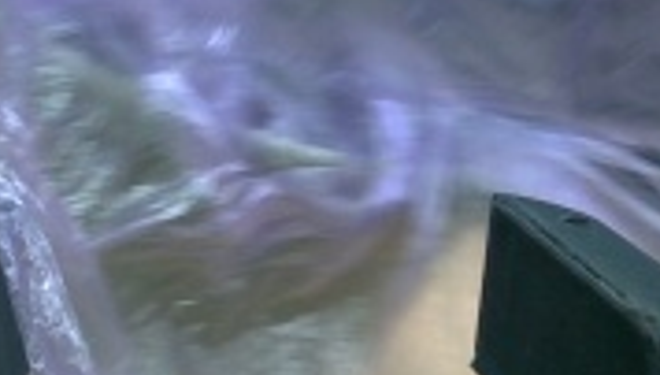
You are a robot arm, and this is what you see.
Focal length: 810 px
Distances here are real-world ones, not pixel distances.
Query: Could you work out the distance between the spot at column 520, row 328 and the spot at column 628, row 339? Round it.
Result: About 0.02 m
Query: camera to the spot at column 628, row 339 distance pls
Round it.
Result: About 0.08 m
Query: Give me the range from the camera to the spot at column 520, row 328. Round it.
Result: About 0.09 m
